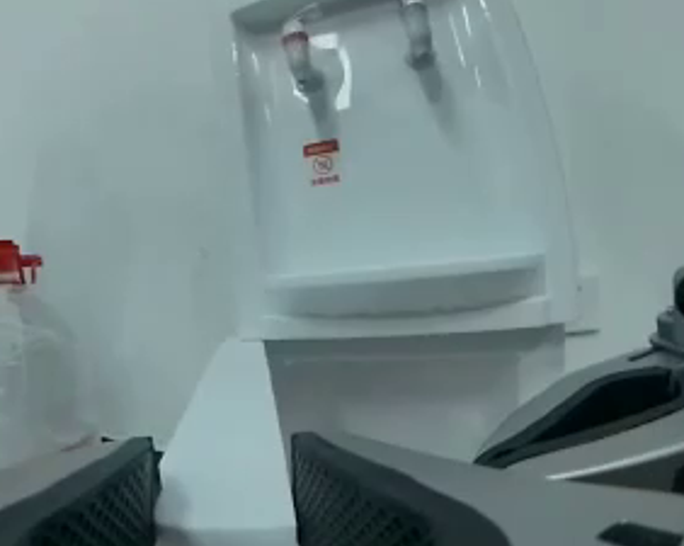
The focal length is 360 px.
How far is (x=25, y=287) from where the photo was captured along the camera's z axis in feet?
1.194

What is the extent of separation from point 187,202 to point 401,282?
21.08 inches

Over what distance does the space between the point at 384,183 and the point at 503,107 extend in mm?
125

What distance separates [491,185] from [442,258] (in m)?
0.076

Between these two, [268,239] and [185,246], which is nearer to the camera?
[268,239]

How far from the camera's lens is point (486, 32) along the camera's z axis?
0.307 metres

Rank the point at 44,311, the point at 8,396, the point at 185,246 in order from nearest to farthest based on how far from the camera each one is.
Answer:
the point at 8,396 → the point at 44,311 → the point at 185,246

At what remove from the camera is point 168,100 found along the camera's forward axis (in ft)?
2.202

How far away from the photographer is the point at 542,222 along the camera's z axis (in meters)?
0.298

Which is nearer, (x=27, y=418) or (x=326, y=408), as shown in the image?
(x=27, y=418)

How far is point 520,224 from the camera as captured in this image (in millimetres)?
315

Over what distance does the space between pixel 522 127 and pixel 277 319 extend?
265mm

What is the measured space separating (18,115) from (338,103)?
108.2 centimetres

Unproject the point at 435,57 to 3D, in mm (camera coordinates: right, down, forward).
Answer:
(99, -202, 332)

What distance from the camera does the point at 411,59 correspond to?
1.102ft

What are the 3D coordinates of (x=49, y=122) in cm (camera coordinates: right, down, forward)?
(-76.6, -42.5, 73.6)

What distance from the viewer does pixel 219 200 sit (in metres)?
0.655

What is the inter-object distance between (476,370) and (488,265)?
206 mm

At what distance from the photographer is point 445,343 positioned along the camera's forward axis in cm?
34.2

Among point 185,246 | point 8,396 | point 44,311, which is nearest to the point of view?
point 8,396

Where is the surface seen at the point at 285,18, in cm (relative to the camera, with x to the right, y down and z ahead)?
(-4.4, -26.8, 33.9)

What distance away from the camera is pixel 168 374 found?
68.2 centimetres

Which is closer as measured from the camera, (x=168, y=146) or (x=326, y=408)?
(x=326, y=408)
